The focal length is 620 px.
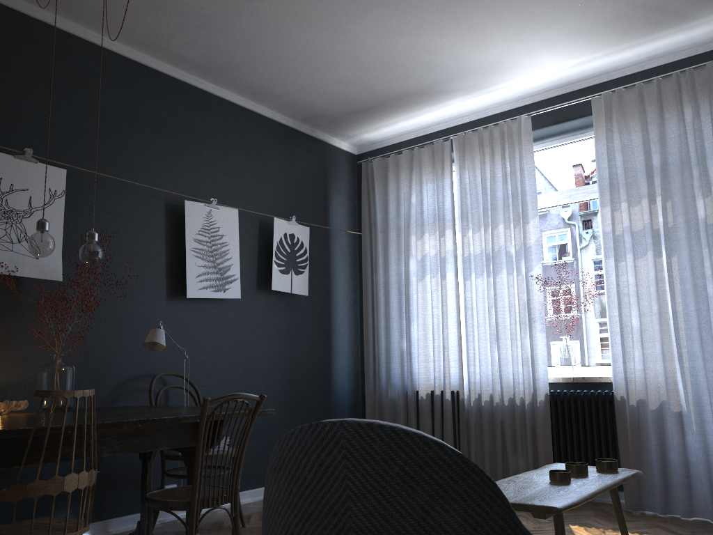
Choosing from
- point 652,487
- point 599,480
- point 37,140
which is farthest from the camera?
point 652,487

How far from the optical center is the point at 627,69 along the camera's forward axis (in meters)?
4.37

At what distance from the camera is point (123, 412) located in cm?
296

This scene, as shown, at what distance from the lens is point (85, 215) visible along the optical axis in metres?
3.67

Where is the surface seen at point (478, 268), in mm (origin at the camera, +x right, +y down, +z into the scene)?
(927, -67, 4710)

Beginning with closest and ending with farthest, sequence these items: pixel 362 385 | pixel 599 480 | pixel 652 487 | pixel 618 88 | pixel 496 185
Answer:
pixel 599 480
pixel 652 487
pixel 618 88
pixel 496 185
pixel 362 385

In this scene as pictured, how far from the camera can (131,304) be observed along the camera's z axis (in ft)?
12.6

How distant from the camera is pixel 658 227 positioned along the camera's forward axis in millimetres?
3941

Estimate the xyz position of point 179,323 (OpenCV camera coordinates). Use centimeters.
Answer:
(-118, 31, 411)

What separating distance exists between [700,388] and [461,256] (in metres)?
1.87

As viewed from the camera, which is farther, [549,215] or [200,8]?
[549,215]

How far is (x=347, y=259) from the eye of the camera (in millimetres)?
5606

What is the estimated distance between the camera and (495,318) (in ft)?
15.0

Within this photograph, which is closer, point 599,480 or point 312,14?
point 599,480

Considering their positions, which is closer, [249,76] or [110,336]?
[110,336]

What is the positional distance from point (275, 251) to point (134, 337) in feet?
4.30

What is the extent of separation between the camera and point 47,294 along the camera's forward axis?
3446mm

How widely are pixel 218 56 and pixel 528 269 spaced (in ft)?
8.56

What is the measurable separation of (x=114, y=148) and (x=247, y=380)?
6.03ft

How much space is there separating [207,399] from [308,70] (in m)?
2.77

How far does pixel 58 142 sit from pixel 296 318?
2.19m

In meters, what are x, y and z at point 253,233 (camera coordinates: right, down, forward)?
(-0.79, -0.34, 4.72)

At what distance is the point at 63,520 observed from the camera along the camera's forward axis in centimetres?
226
